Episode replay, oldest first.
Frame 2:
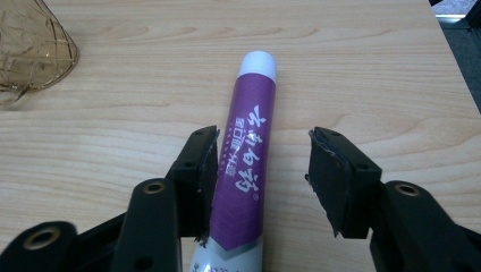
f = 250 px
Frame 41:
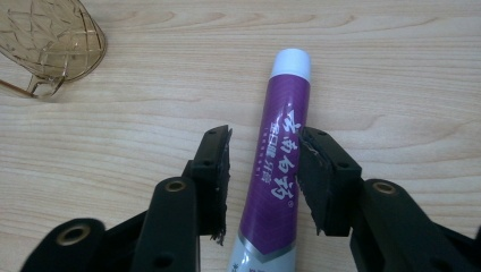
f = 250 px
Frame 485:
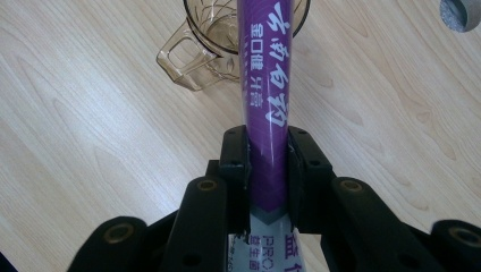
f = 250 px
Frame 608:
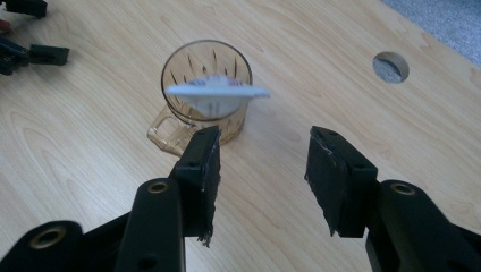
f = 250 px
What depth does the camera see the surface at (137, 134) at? ~29.6 cm
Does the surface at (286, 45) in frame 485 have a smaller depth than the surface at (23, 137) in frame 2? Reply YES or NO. YES
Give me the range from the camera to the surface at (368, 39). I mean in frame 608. ~34.6 cm
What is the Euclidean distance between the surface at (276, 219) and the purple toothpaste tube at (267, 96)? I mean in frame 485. ~4.4 cm
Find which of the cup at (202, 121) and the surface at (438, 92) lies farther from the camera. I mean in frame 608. the surface at (438, 92)
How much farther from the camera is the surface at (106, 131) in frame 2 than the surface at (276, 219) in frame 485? 10.0 cm
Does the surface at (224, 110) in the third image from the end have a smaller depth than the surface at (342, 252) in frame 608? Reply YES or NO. YES
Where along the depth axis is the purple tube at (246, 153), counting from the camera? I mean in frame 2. ~14.0 cm
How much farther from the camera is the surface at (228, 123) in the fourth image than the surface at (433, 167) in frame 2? 7.3 cm
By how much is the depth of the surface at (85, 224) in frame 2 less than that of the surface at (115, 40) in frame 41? 8.4 cm
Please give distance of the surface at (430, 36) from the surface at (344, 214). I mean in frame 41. ~20.3 cm
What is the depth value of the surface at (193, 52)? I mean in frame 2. ~22.7 cm
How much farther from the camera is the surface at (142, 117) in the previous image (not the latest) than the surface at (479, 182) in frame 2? 9.0 cm
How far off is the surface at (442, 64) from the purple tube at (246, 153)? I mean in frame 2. ~18.4 cm
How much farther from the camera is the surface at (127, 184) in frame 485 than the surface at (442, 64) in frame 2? 4.0 cm
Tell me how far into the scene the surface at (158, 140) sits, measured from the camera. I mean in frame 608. ~21.0 cm
